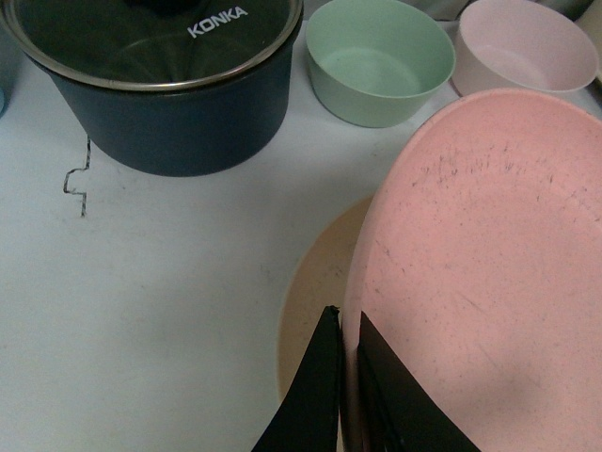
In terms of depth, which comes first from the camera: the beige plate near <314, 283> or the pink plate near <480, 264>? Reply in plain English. Checking the beige plate near <314, 283> against the pink plate near <480, 264>, the one with less depth is the pink plate.
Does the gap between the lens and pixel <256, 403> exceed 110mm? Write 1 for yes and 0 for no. 1
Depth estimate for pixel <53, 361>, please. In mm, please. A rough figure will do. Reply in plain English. Pixel <53, 361> lies at roughly 203mm from the camera.
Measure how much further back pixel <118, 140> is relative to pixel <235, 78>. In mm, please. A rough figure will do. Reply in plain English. Along the optical axis, pixel <118, 140> is offset behind pixel <235, 78> by 32mm.
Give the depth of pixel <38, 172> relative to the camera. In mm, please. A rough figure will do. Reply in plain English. The distance between the camera and pixel <38, 172> comes out to 260mm.
